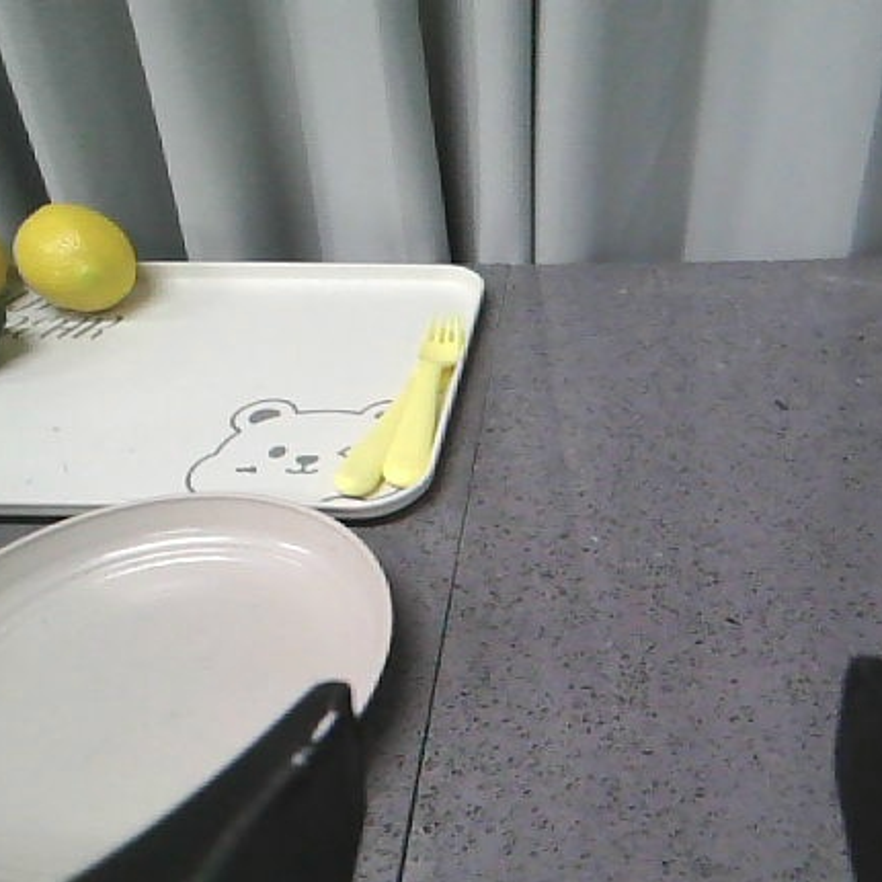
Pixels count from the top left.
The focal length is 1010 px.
**How far are the pincers' tips from the plate at pixel (126, 677)?
(A) 36 cm (B) 22 cm**
(A) 36 cm

